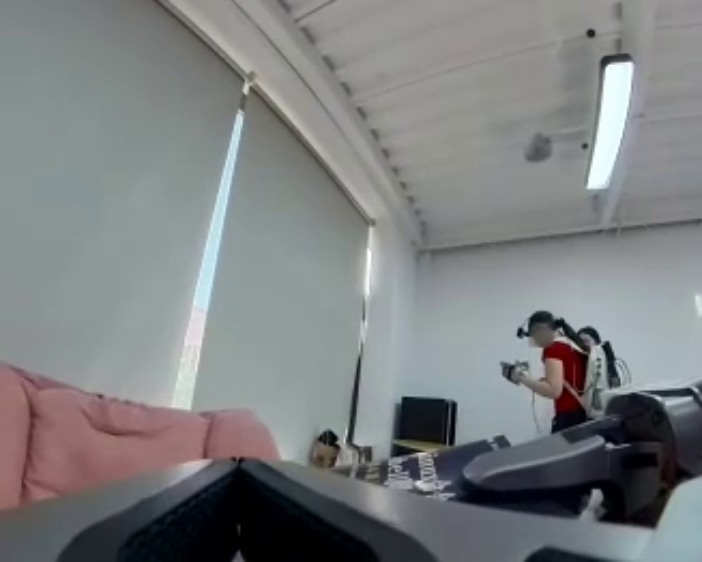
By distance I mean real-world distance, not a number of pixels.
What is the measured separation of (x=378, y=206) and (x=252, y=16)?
1.857 metres

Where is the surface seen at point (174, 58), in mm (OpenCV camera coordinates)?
(-717, -1050, 1180)

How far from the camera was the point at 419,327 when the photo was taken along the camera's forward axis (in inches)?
141.78

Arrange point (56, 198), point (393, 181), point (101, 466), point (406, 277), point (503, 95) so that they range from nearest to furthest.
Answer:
point (101, 466), point (56, 198), point (503, 95), point (393, 181), point (406, 277)

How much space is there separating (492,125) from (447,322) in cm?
192.9

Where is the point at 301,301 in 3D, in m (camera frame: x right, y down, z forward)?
(-0.285, 0.120, 1.914)

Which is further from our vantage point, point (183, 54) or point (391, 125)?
point (391, 125)

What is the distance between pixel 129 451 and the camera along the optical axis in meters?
0.447

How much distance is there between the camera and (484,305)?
11.516 feet

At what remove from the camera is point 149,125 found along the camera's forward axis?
1.028 m

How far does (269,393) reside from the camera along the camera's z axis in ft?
5.043

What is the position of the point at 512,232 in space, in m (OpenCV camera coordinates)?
(1.767, -0.525, 3.631)

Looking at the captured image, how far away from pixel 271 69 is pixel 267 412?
188.7 cm

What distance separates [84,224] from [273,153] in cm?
123.9

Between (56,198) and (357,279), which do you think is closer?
(56,198)

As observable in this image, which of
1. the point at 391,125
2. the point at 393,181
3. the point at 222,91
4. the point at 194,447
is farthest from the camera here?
the point at 393,181

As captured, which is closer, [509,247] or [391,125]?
[391,125]

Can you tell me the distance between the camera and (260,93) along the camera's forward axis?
68.85 inches

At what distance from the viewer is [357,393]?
260.4 cm

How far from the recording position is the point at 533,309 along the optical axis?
131.50 inches

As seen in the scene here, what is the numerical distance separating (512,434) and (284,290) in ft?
8.516

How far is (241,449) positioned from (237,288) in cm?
90.4

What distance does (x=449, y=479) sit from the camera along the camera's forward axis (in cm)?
19.8
